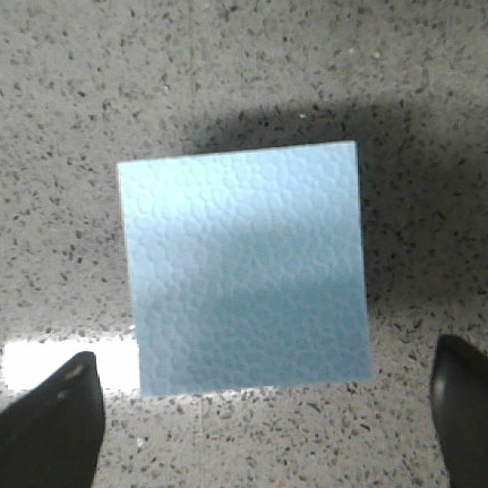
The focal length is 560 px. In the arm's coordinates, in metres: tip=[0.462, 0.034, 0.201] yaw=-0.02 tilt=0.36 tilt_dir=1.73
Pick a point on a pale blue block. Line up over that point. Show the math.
Pale blue block: at (246, 270)
Spot straight below the gripper: (282, 358)
Gap right in the picture ≈ -0.009 m
Gap up in the picture ≈ 0.023 m
Picture right, in the arm's axes = (cos(yaw), sin(yaw)) = (cos(-0.02), sin(-0.02)) = (1.000, -0.020)
Picture up, in the arm's axes = (-sin(yaw), cos(yaw)) = (0.020, 1.000)
Move = gap right × picture right + gap up × picture up = -0.009 × (1.000, -0.020) + 0.023 × (0.020, 1.000) = (-0.009, 0.023) m
Goal = tip + move = (0.462, 0.034) + (-0.009, 0.023) = (0.453, 0.057) m
Length of the move = √((-0.009)² + 0.023²) = 0.025 m
Lined up before moving (within 0.02 m)? 0.025 ≥ 0.02, so no
